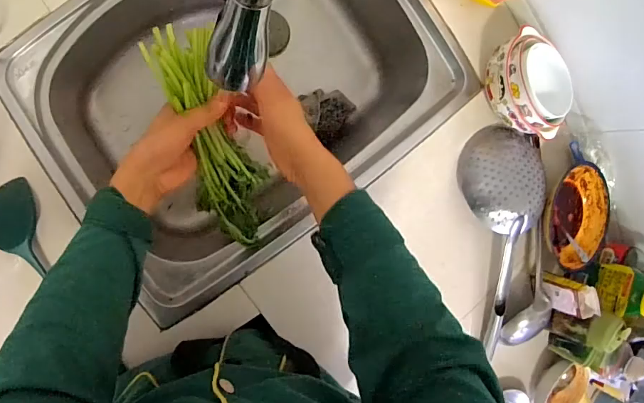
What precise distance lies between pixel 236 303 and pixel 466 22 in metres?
0.522

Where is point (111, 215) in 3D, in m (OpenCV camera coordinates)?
(-0.177, 0.014, 0.339)

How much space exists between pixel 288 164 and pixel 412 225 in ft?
0.923

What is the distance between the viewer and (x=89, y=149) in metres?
0.603

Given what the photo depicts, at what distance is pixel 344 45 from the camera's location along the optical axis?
72.0 cm

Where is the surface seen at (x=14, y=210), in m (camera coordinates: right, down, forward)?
(-0.368, 0.018, 0.437)

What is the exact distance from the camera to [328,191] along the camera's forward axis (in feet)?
1.268

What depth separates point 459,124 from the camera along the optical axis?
0.624 m

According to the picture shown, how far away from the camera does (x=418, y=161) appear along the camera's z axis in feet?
2.000

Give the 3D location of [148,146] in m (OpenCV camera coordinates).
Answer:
(-0.156, -0.049, 0.370)

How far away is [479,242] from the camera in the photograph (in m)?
0.648

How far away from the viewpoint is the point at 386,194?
603mm

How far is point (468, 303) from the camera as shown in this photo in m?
0.673

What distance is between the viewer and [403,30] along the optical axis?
61.6cm
